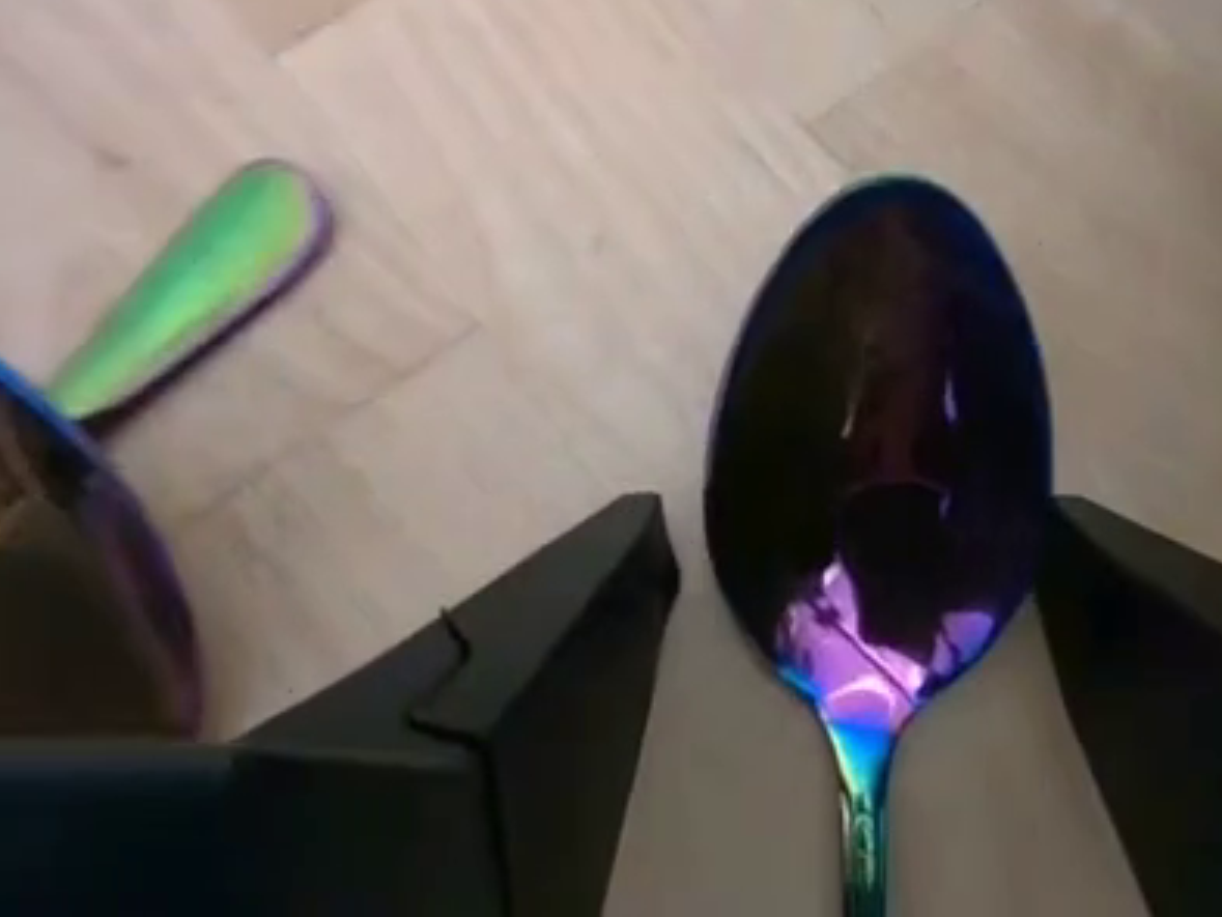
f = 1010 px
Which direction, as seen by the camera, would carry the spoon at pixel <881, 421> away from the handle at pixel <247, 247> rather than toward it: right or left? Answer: right
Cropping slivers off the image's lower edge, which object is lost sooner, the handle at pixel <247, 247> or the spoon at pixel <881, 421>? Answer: the spoon
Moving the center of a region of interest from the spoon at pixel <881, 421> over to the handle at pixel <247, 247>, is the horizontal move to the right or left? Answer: left
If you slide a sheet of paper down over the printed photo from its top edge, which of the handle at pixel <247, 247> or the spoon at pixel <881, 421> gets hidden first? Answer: the handle
